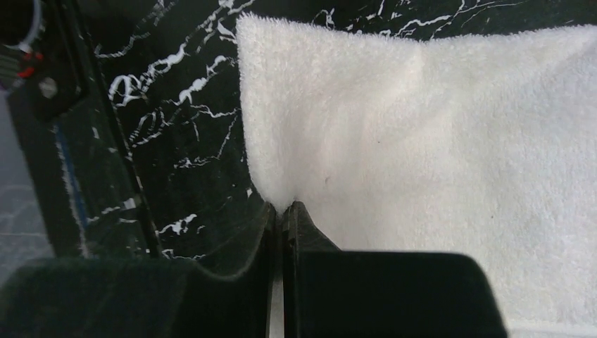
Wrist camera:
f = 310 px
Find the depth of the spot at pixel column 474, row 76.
About 16.7 centimetres

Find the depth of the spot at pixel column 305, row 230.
About 10.1 centimetres

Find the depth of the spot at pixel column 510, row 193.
About 16.2 centimetres

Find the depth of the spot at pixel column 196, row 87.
About 24.6 centimetres

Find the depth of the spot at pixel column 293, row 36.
About 13.4 centimetres

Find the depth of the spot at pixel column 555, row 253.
About 15.5 centimetres

